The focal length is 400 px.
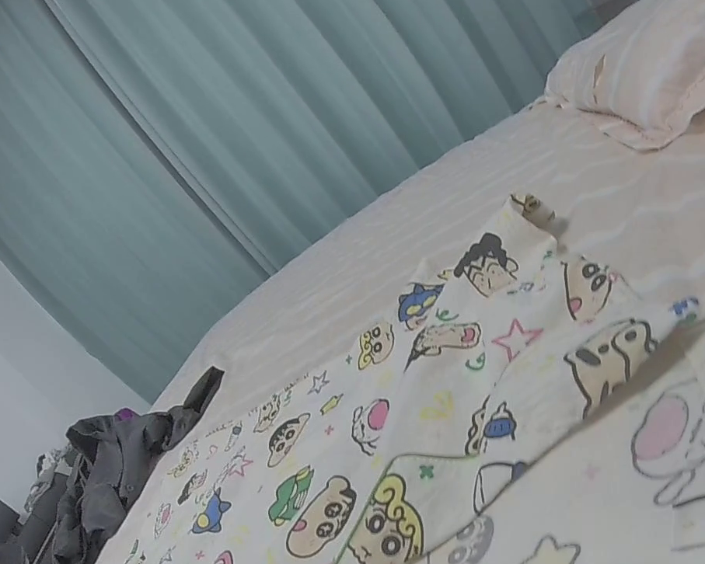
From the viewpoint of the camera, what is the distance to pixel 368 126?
1569 mm

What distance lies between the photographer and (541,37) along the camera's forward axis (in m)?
1.303

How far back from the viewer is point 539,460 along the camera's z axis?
5.62 inches

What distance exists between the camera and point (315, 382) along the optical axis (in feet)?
1.278

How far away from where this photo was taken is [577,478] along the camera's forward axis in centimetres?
12.2

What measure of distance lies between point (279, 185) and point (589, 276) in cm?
167.3

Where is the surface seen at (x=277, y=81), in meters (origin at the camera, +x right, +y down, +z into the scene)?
(-0.314, -0.777, 1.585)

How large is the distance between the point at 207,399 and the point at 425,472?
0.611 metres

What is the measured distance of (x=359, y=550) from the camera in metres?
0.158

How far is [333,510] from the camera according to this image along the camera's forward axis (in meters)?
0.216

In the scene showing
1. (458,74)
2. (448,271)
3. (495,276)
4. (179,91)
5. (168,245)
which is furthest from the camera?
(168,245)

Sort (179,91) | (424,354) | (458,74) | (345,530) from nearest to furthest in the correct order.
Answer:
1. (345,530)
2. (424,354)
3. (458,74)
4. (179,91)

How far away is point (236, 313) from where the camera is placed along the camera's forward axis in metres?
1.515

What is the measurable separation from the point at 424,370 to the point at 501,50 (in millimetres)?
1496

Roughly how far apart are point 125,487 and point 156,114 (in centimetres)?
162.6

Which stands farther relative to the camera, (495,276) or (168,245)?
(168,245)

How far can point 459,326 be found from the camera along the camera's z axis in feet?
0.898

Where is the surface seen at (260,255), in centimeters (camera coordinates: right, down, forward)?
(-42.6, -12.6, 193.8)

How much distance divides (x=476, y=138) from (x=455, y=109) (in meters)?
0.414

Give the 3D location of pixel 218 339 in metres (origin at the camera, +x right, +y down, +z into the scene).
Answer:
(-0.434, 0.167, 1.307)

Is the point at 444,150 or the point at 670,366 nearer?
the point at 670,366

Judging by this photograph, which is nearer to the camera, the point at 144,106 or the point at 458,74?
the point at 458,74

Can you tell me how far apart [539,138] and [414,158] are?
0.991m
